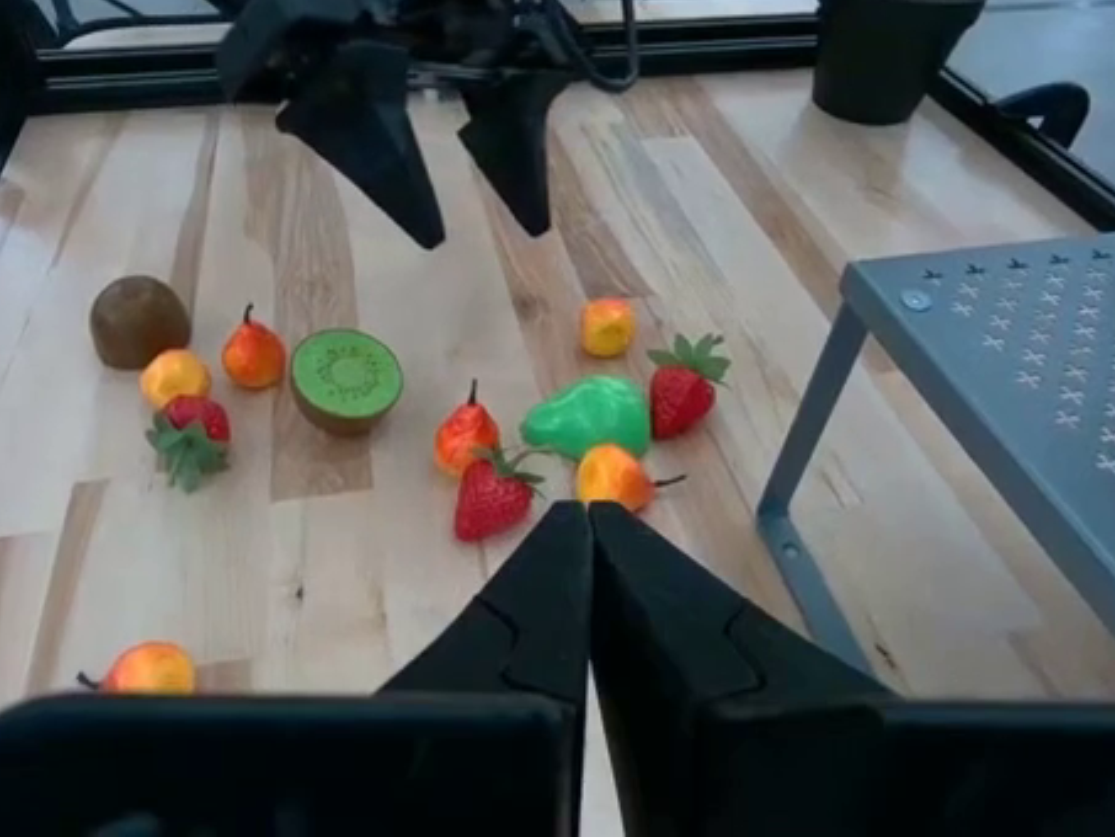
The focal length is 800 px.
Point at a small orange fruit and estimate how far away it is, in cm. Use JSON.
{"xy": [175, 377], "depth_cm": 37.3}
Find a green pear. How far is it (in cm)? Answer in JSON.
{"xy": [596, 414], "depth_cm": 37.4}
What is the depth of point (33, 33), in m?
0.60
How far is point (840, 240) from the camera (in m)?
0.52
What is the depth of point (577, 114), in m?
0.63
